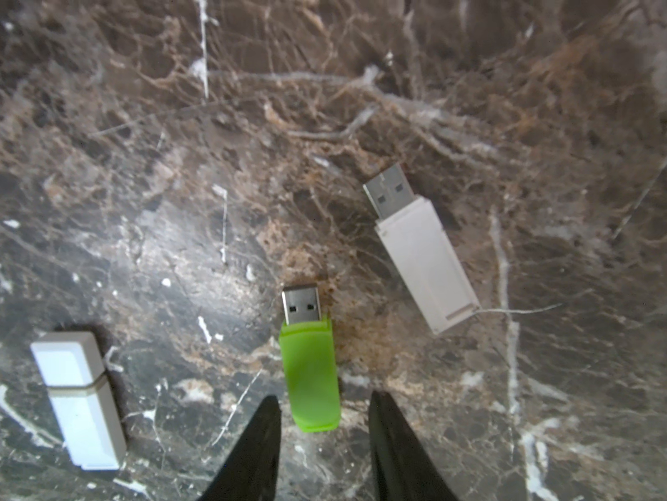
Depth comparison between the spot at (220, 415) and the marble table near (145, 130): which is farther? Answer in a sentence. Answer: Comparing the spot at (220, 415) with the marble table near (145, 130), the object at greater depth is the spot at (220, 415).
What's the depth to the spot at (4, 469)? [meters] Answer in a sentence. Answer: Looking through the camera, the spot at (4, 469) is about 0.119 m away.
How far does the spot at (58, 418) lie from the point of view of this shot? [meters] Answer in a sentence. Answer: Along the camera's viewing axis, the spot at (58, 418) is 0.102 m out.
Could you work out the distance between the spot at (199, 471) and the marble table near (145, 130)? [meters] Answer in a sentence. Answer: The distance of the spot at (199, 471) from the marble table near (145, 130) is about 0.131 m.
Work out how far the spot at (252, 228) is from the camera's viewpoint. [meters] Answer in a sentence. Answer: The spot at (252, 228) lies at roughly 0.092 m from the camera.
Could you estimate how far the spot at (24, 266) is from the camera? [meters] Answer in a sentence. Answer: From where the picture was taken, the spot at (24, 266) is about 0.093 m away.
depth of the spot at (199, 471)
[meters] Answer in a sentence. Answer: The z-distance from the camera to the spot at (199, 471) is 0.122 m.
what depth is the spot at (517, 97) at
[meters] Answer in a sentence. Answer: From the lens, the spot at (517, 97) is about 0.083 m away.
